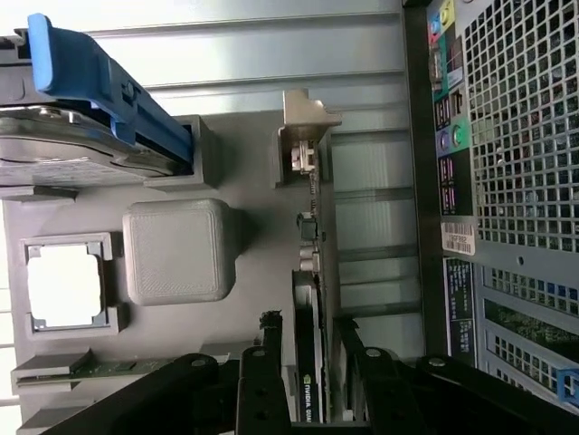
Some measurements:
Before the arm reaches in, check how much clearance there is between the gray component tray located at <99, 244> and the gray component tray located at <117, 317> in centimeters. 3.0 centimetres
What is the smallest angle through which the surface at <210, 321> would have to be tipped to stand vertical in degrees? 88 degrees
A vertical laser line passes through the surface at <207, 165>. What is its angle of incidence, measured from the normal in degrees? 86 degrees
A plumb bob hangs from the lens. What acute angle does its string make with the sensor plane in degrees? 89 degrees
